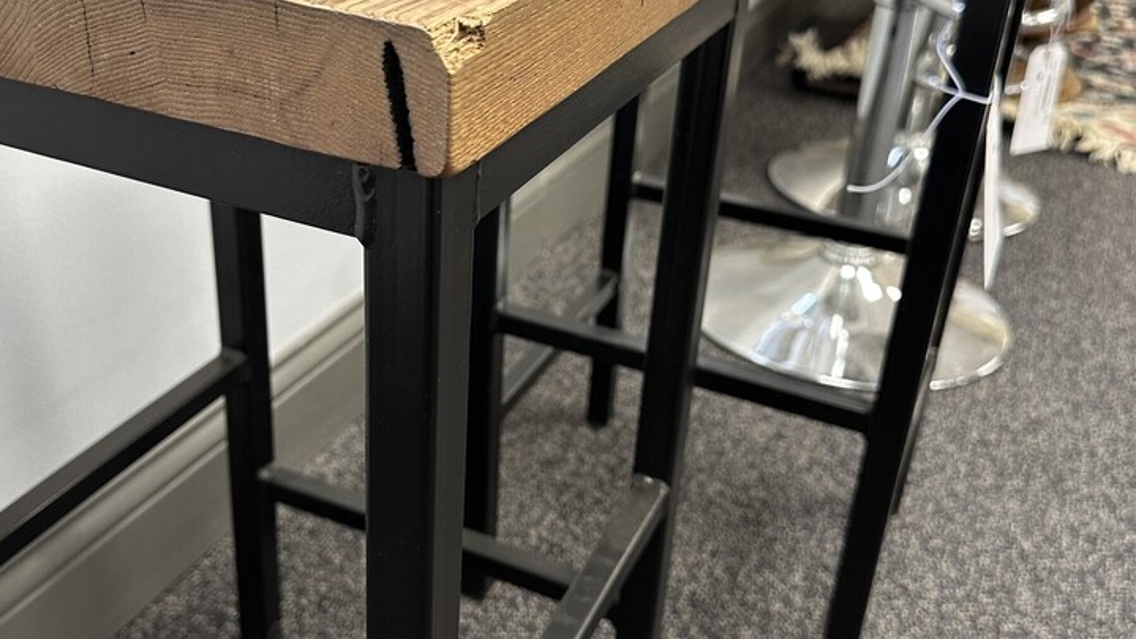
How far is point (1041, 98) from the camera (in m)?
1.017
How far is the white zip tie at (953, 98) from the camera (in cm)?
79.5
